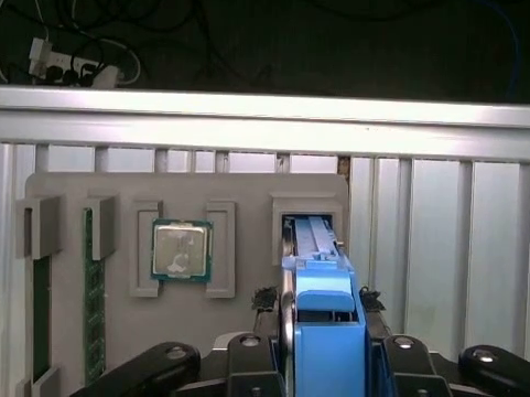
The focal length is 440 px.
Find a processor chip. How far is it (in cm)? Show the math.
Location: (182, 242)
Opposite edges: (180, 279), (182, 220)
Span in the image = √((182 - 180)² + (279 - 220)²) = 59 px
Actual span ≈ 3.6 cm
Distance = focal length · actual span / span in the image = 440 · 3.6 / 59 = 26.8 cm
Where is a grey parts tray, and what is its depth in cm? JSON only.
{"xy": [150, 313], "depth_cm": 27.4}
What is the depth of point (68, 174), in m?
0.276
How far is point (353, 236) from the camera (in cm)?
28.3
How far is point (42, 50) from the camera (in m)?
1.069
